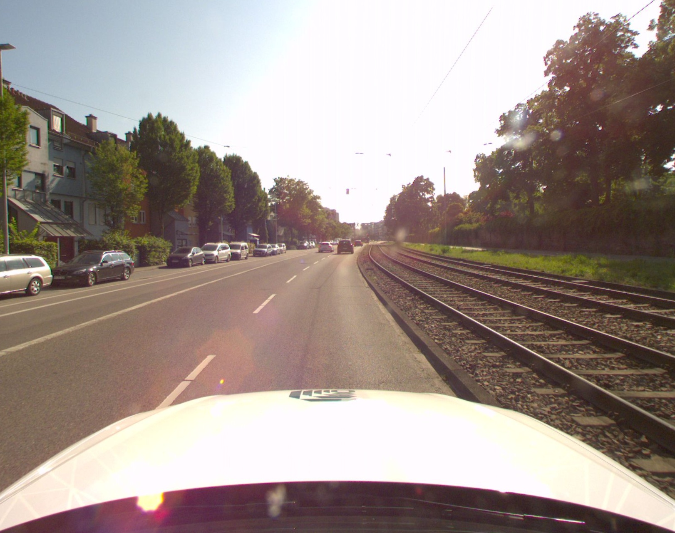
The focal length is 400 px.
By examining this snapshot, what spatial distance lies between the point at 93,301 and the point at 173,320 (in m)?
5.21

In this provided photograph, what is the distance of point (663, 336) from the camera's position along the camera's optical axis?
6.15m

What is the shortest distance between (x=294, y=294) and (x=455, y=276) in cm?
755

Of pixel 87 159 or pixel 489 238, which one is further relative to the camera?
pixel 489 238

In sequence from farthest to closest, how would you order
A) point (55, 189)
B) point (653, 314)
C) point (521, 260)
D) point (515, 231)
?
1. point (515, 231)
2. point (55, 189)
3. point (521, 260)
4. point (653, 314)

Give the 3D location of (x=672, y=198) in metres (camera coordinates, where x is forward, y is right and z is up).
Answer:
(18.88, 15.02, 3.09)

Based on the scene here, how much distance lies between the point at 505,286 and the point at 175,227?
33.3 m

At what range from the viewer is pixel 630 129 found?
23.4m

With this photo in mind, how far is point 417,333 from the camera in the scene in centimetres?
649

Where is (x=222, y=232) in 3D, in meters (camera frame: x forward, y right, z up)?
(50.03, -14.76, 4.22)

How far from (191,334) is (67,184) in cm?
2602

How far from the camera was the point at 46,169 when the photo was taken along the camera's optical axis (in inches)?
928

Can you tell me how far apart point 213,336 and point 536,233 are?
32130 millimetres

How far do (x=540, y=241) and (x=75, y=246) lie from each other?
1296 inches

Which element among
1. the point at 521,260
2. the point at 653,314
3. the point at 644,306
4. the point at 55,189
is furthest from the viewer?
the point at 55,189

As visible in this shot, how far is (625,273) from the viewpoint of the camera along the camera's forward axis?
12350 mm

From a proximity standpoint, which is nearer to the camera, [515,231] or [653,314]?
[653,314]

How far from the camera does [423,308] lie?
898 cm

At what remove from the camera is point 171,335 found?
6551mm

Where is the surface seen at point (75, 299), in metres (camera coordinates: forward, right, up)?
(12.14, -8.12, -0.99)

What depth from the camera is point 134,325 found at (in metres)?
7.31

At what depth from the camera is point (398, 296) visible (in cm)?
1057

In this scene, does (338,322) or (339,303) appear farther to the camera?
(339,303)
